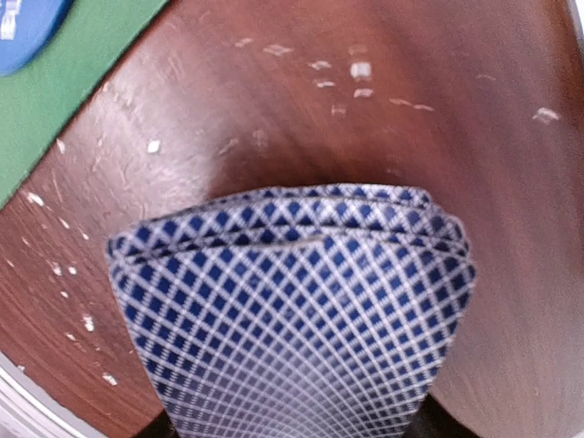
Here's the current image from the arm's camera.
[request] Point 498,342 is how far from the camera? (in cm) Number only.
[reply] 9.9
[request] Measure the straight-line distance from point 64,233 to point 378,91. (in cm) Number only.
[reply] 9.5
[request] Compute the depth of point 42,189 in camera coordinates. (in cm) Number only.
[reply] 7.0
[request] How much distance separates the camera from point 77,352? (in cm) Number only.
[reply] 9.5
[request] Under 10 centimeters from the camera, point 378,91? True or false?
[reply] true
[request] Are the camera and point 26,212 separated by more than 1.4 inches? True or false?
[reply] true
